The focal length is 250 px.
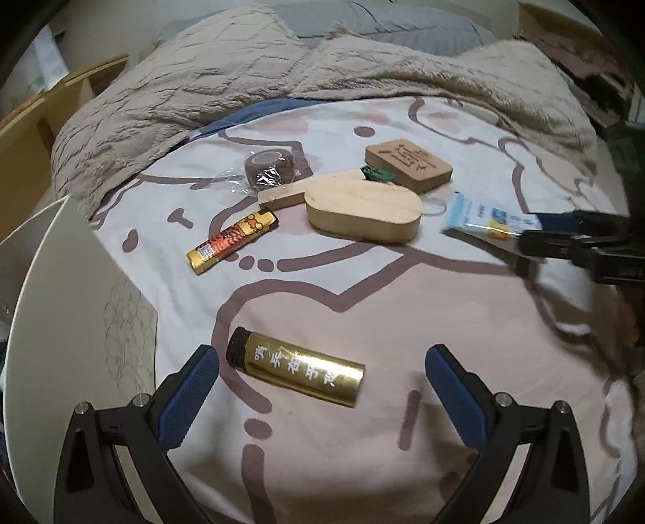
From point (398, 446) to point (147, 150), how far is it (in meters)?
0.452

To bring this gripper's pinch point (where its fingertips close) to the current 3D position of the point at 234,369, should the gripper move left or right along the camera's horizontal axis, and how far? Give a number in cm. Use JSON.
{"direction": "left", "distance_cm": 5.1}

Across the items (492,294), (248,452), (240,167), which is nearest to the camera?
(248,452)

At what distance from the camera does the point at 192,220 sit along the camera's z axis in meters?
0.207

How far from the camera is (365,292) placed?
159 millimetres

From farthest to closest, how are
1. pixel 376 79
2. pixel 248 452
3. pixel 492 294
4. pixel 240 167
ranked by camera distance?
pixel 376 79
pixel 240 167
pixel 492 294
pixel 248 452

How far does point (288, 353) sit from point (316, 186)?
0.425ft

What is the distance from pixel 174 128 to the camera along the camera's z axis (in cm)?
30.4

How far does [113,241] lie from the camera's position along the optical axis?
19.7 cm

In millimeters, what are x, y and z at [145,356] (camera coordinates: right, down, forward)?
(-115, 52, 128)

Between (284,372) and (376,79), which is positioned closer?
(284,372)

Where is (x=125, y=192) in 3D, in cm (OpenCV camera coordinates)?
(-26.6, -11.7, 24.9)

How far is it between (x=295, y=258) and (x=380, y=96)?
32.8 centimetres

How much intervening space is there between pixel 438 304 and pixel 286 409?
11.3cm

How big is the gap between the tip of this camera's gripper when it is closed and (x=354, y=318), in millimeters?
31

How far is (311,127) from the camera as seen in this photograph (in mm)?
273

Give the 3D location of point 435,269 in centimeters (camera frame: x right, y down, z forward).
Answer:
(8.2, -0.6, 16.2)

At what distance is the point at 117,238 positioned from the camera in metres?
0.200

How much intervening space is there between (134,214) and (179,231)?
0.303 feet

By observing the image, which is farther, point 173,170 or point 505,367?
point 173,170

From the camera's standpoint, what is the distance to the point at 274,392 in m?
0.128

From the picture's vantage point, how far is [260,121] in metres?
0.279

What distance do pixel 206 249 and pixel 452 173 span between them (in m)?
0.247

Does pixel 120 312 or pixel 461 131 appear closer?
pixel 120 312

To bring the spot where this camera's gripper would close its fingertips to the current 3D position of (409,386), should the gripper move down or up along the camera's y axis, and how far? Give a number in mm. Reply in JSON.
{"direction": "down", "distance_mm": 26}

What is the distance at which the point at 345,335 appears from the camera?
0.145 m

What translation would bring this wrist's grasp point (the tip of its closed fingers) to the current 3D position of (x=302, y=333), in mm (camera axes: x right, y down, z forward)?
(-10, -1, 17)
